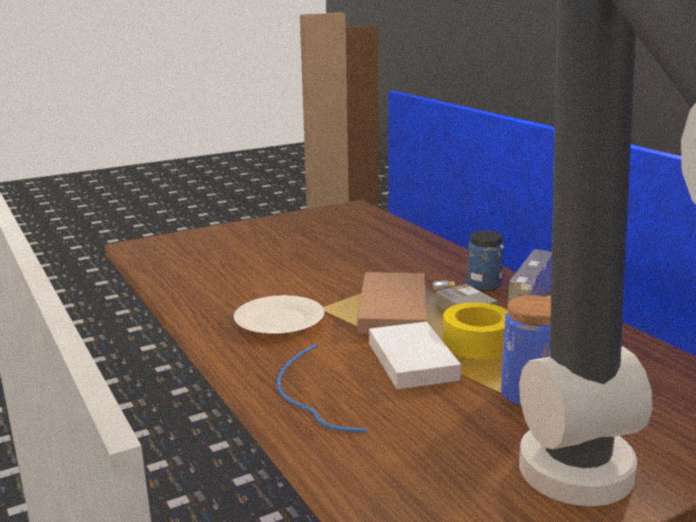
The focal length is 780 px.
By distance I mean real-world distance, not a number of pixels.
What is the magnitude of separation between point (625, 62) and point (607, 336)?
295 mm

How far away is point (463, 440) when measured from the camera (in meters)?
1.03

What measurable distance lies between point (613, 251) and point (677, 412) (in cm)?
37.2

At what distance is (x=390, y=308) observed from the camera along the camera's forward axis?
1.36m

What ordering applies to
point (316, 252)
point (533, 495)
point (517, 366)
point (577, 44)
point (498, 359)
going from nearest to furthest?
point (577, 44), point (533, 495), point (517, 366), point (498, 359), point (316, 252)

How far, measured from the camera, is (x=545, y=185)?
1603 mm

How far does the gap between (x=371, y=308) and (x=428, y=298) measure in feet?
0.51

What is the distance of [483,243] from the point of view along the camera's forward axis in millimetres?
1465

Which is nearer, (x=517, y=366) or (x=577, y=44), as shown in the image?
(x=577, y=44)

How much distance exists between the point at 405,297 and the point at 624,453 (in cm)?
53.9

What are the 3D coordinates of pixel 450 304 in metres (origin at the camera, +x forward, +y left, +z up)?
(1.401, -0.183, -0.079)

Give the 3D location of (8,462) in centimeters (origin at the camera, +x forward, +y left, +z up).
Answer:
(223.1, 97.0, -57.5)

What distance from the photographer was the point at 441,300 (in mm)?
1423

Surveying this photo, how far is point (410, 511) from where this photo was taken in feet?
2.96

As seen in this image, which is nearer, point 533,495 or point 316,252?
point 533,495

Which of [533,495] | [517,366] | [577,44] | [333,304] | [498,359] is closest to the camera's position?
[577,44]

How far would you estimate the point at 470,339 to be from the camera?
1.24 m

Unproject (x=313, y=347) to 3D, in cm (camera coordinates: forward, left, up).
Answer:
(128.6, 5.7, -14.2)

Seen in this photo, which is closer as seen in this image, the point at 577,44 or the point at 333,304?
the point at 577,44

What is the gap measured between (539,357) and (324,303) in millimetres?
501

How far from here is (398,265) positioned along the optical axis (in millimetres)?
1637

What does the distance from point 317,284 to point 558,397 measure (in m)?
0.75

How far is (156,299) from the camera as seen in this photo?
1491 millimetres
